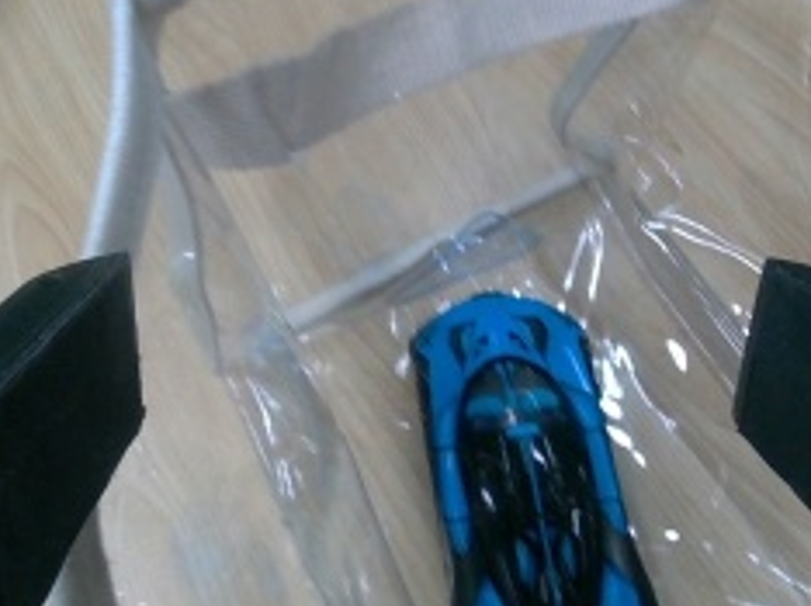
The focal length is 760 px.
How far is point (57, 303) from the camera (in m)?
0.08
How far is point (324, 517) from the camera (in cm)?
28.5
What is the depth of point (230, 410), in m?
0.31
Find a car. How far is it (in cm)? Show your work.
Position in the image: (538, 524)
Edge pixels: (438, 503), (616, 476)
Size in the image = sqrt((616 - 438)^2 + (503 - 476)^2) = 180 px
Real size: about 6.3 cm
Distance from the camera = focal length * real size / size in the image = 760 * 6.3 / 180 = 26.6 cm
